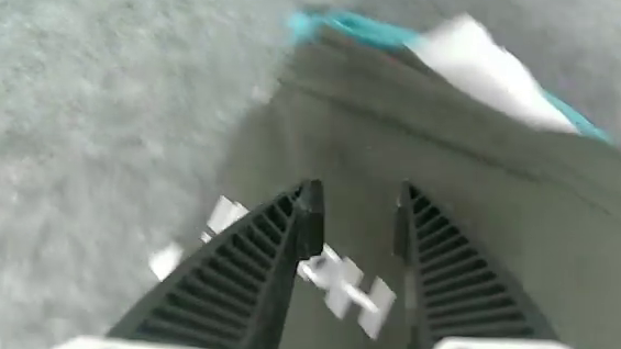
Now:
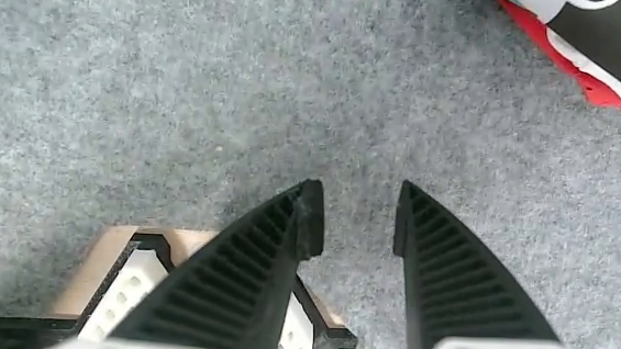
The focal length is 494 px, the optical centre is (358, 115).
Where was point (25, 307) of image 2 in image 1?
out of view
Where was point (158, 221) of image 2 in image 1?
out of view
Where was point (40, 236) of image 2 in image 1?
out of view
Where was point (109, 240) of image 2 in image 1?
out of view
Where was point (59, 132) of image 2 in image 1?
out of view
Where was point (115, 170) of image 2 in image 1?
out of view
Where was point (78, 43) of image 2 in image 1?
out of view
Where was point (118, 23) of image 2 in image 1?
out of view
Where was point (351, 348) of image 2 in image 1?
out of view
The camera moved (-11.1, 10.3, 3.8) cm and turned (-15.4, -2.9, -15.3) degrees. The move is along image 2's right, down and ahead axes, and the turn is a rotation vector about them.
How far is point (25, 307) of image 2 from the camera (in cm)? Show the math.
Match in image 1: out of view, so can't triangulate
Estimated depth ~ 24.4 cm
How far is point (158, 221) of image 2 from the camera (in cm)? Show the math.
Match in image 1: out of view, so can't triangulate
Estimated depth ~ 23.4 cm
